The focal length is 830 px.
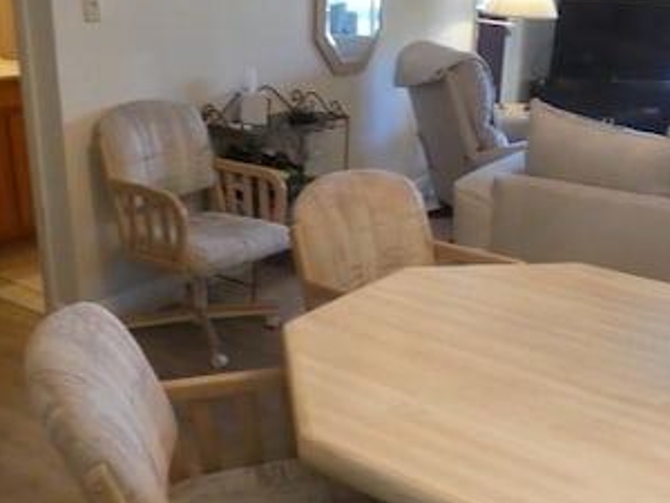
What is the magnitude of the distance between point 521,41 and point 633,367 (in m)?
5.24

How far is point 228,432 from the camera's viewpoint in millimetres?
2583

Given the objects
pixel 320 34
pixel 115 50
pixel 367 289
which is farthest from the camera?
pixel 320 34

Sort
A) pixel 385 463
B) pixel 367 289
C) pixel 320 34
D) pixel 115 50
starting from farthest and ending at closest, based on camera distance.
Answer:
pixel 320 34
pixel 115 50
pixel 367 289
pixel 385 463

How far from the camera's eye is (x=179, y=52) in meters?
3.45

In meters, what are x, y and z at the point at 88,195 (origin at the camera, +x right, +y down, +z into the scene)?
(-0.93, -0.21, 3.19)

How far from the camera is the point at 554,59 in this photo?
21.1ft

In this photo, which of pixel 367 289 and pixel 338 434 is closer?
pixel 338 434

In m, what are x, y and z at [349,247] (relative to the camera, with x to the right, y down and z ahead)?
(0.04, -0.01, 2.24)

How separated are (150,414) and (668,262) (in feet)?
6.12

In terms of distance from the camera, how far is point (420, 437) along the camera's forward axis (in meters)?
1.29

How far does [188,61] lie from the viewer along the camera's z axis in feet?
11.5

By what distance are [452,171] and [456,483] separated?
11.1 feet

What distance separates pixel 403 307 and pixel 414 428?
0.49 m

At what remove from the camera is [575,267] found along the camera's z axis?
208 centimetres

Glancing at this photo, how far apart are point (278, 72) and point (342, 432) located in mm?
2920

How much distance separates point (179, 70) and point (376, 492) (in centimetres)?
260

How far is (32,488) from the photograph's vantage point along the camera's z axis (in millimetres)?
2296

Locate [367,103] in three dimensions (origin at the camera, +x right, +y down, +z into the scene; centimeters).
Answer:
(18, -81, 466)

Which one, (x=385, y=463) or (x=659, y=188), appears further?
(x=659, y=188)

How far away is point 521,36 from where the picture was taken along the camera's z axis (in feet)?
20.9

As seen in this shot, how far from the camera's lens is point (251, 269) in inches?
148

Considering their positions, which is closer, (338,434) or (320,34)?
(338,434)
